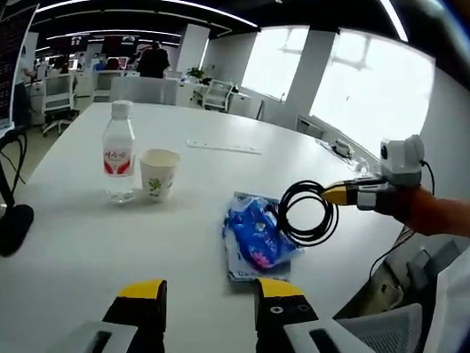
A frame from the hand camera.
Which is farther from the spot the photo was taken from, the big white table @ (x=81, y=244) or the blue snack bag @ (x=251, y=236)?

blue snack bag

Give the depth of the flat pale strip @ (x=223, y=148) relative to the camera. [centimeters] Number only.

62.8

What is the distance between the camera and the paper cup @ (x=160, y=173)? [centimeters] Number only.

29.6

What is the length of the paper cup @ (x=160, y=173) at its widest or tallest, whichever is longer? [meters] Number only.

0.089

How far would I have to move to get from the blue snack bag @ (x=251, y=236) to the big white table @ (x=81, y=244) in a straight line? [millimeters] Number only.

268

